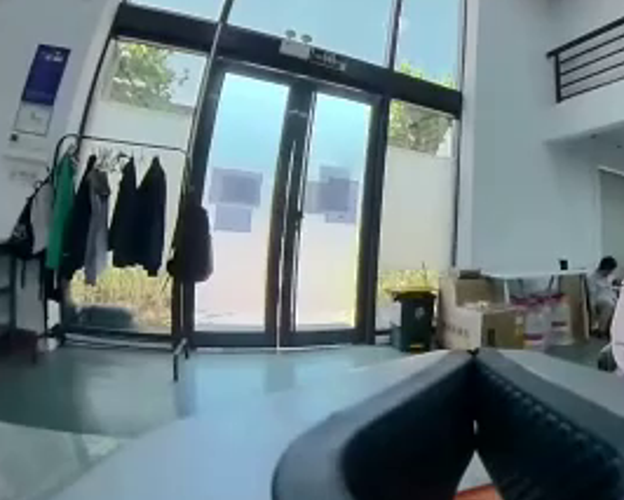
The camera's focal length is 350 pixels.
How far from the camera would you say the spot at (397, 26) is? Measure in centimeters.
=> 325.8 centimeters
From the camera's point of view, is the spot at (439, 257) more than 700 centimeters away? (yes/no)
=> No
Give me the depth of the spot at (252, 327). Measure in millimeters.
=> 3252 millimeters
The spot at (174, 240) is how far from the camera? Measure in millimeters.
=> 2756 millimeters
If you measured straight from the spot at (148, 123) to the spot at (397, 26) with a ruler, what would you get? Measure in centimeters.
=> 255.3 centimeters
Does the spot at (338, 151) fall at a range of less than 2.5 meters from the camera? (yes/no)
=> No
